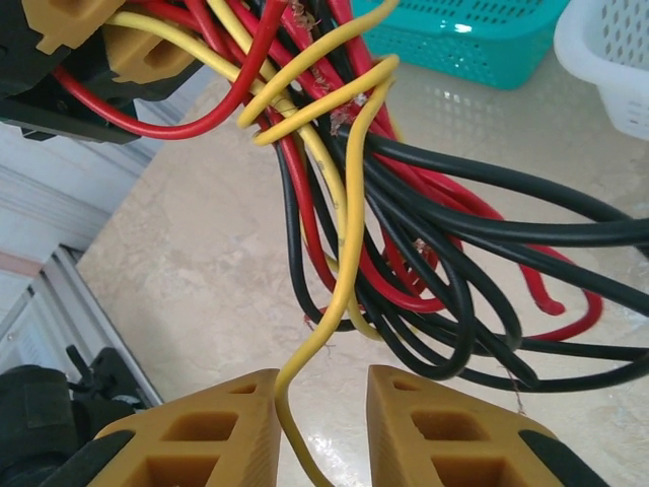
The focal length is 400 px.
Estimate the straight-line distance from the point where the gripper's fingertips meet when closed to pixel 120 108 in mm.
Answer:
101

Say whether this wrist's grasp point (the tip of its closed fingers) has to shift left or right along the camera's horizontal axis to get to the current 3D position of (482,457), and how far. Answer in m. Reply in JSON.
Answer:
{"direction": "right", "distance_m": 0.023}

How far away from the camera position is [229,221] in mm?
443

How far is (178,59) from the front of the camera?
0.348 ft

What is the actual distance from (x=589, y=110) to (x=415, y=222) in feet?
1.045

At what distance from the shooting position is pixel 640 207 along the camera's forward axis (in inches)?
10.75

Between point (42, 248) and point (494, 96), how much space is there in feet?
2.006

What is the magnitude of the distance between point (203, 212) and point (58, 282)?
26.0cm

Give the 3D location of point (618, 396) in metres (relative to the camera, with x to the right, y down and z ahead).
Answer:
(0.183, 0.096, 0.245)

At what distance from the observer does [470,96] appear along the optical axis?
14.21 inches

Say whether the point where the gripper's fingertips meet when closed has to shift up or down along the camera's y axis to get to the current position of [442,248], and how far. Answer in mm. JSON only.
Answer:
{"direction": "up", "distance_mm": 33}

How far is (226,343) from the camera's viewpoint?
0.390 meters

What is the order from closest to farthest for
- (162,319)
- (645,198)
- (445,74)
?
1. (645,198)
2. (445,74)
3. (162,319)

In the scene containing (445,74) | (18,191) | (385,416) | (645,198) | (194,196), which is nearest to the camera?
(385,416)

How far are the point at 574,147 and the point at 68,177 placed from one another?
0.597 m

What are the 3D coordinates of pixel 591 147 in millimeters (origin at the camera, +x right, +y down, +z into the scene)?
(204, -71, 300)

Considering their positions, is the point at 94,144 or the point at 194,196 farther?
the point at 94,144

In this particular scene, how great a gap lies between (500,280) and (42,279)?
60.6 centimetres

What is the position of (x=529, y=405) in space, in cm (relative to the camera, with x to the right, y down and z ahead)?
(13.8, 10.9, 26.4)

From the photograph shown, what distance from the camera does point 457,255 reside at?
2.93 inches

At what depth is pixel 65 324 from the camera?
1.685 feet

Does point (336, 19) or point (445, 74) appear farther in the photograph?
point (445, 74)

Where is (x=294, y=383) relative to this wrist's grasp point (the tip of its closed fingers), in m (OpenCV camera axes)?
(-0.024, 0.089, 0.251)

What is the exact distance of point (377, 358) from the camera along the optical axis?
0.320 m

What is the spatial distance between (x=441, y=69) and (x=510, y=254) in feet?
1.149

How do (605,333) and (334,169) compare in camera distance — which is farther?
(605,333)

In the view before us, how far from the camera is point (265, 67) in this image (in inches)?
3.12
